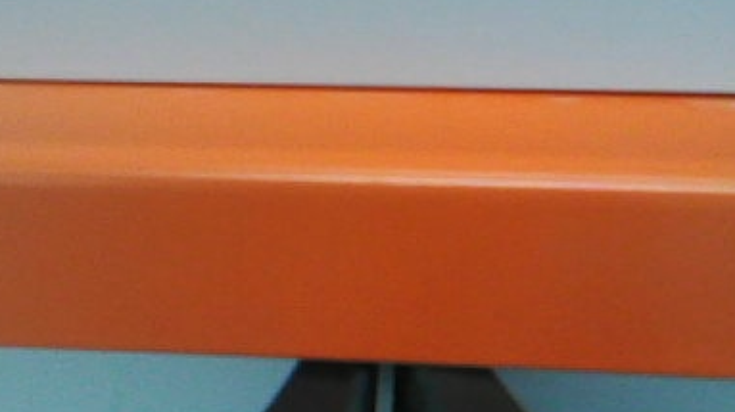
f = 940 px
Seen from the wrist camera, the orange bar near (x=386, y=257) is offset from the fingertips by 0.1 centimetres to the left.
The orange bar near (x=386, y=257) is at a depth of 9.0 centimetres.
